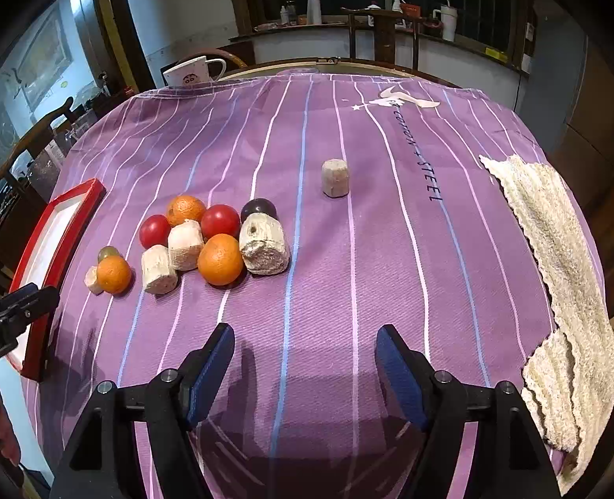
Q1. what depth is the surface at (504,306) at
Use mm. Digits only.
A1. 132

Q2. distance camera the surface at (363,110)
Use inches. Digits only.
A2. 11.3

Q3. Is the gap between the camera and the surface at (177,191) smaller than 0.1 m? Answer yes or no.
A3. No

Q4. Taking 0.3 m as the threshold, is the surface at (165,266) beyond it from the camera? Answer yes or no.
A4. No

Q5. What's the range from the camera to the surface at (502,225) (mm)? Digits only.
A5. 172

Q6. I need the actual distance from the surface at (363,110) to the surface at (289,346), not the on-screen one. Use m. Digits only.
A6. 0.303

